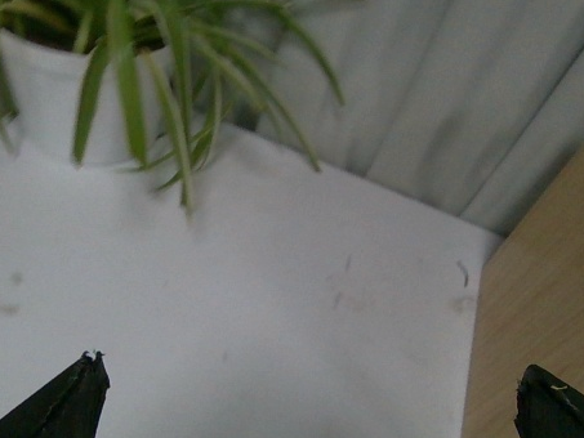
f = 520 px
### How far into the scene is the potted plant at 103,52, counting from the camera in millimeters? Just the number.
376

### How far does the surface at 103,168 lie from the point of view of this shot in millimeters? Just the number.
513

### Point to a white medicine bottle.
no white medicine bottle in view

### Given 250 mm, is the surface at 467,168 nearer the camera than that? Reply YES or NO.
NO

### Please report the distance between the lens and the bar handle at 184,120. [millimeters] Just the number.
not in frame

